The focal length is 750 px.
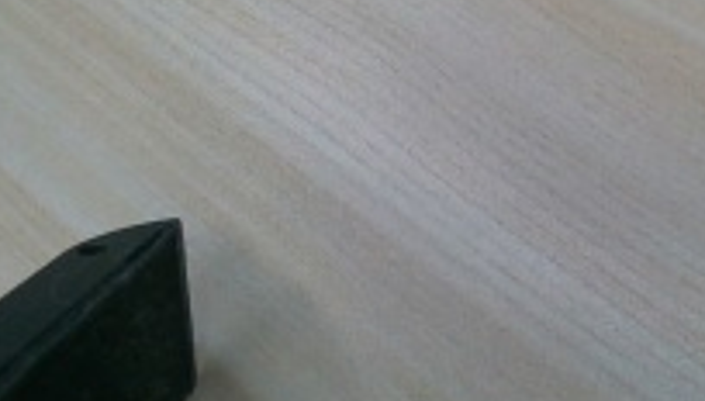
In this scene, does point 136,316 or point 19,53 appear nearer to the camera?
point 136,316

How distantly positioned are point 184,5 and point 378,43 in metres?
0.03

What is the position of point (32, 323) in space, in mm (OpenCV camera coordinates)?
(-26, 10, 67)

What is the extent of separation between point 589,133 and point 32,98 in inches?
3.47

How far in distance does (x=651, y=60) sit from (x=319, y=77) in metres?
0.05

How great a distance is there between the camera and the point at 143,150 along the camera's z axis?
0.12 metres

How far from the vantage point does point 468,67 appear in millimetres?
119

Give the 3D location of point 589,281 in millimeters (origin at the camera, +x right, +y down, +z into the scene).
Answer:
(33, 11, 101)

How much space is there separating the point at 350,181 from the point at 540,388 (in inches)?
1.60

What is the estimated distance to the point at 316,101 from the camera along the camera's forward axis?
12.0 cm

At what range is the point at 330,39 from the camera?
0.12m

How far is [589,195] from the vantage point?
0.11 m

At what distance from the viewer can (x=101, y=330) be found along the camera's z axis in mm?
71

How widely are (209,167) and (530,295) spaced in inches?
2.03

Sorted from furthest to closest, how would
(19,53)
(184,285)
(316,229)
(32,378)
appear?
(19,53) > (316,229) > (184,285) > (32,378)

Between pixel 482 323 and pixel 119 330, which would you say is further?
pixel 482 323

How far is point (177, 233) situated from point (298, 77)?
4.4 cm

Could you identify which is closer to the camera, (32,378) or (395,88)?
(32,378)

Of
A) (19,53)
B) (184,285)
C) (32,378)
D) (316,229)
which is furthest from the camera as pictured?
(19,53)

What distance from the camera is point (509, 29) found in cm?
12.1

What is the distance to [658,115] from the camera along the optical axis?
0.361 ft

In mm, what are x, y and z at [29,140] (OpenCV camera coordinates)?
(-49, -9, 125)

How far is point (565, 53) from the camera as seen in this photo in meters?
0.12
